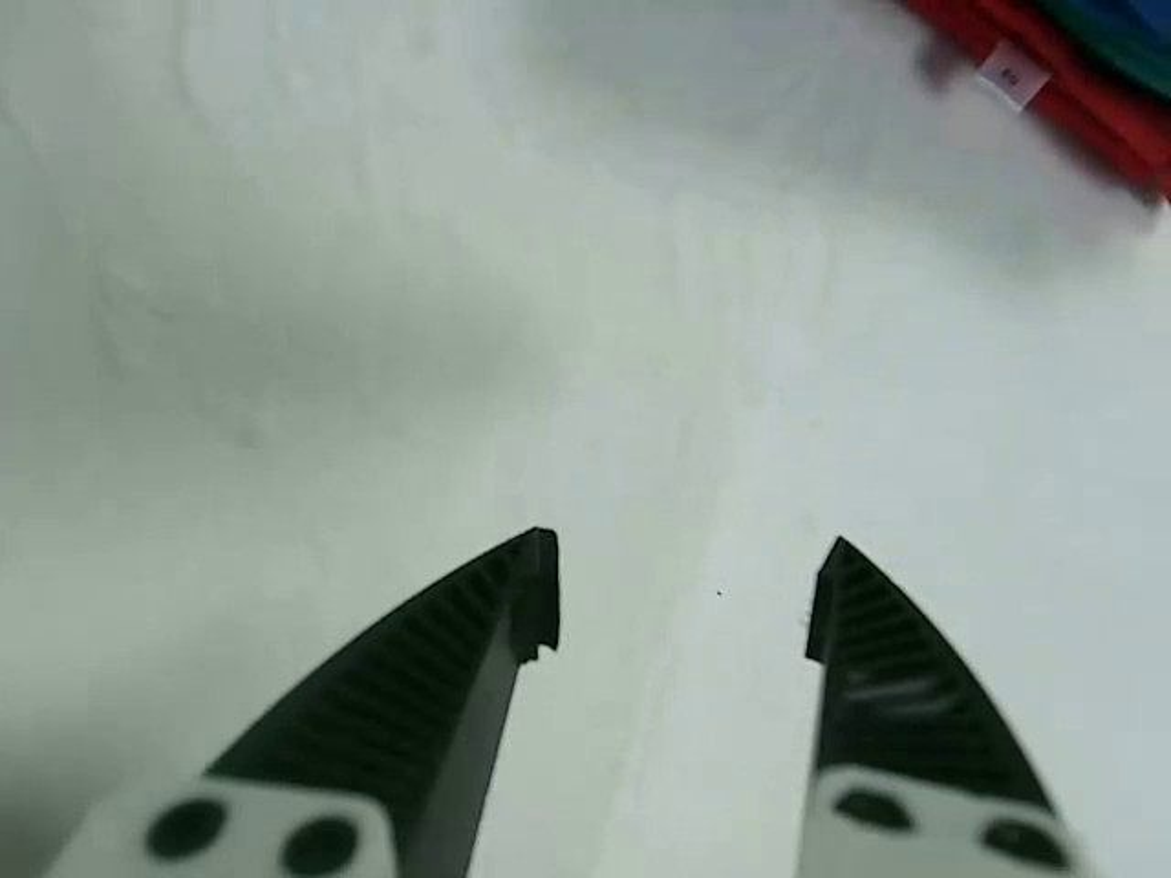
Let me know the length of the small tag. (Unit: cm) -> 1.4
